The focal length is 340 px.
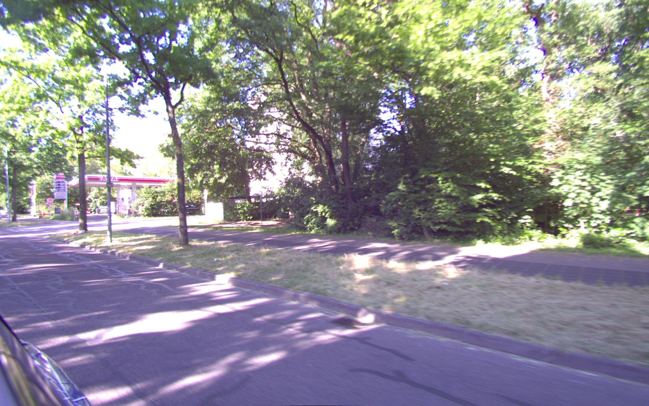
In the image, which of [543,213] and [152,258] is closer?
[152,258]

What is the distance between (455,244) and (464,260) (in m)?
2.84

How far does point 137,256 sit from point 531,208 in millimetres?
13513

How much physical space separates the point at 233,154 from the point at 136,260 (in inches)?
576

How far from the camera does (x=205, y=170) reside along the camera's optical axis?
2424 cm

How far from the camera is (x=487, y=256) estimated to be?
8054 mm

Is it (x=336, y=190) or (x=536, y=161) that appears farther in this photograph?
(x=336, y=190)

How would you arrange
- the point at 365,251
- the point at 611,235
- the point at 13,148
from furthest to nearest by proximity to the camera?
the point at 13,148, the point at 611,235, the point at 365,251

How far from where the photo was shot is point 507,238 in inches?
446

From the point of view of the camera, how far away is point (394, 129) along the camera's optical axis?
11.4m

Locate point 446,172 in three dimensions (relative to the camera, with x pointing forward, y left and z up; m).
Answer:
(11.52, -4.33, 0.99)

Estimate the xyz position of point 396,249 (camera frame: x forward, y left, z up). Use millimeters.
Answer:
(9669, -2206, -1332)

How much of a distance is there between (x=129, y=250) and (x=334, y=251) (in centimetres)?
724

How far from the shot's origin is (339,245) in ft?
36.3

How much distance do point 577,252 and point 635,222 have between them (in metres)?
3.55

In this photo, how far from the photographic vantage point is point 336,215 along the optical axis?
15973 millimetres

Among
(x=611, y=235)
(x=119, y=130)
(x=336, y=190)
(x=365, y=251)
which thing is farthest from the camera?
(x=119, y=130)

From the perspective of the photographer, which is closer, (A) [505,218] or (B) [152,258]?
(B) [152,258]

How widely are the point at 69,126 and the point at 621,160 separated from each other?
2443cm

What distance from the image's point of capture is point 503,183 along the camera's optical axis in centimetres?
1428

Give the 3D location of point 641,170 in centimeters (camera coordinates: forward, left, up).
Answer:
(1024, -979, 93)

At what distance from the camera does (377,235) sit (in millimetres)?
13992

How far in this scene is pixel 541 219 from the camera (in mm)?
13071
